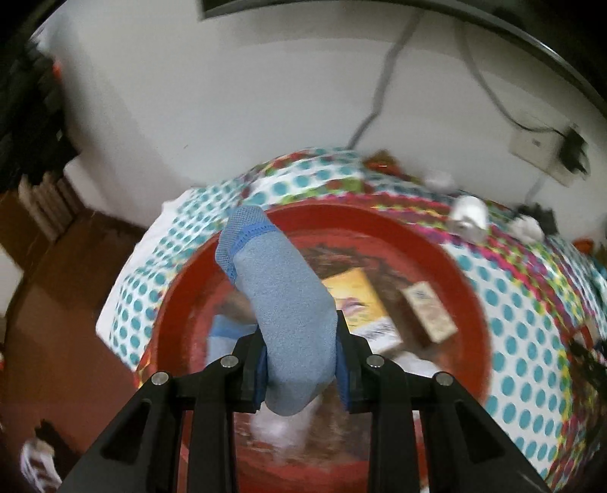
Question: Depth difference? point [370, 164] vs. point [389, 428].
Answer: 34.1 centimeters

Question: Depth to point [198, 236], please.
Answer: 43.6 centimeters

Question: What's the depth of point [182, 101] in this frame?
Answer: 42.7 centimeters

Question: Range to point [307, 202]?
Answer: 28.7 centimeters

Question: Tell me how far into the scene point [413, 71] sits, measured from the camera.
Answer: 24.4 centimeters

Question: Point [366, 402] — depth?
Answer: 6.2 centimeters

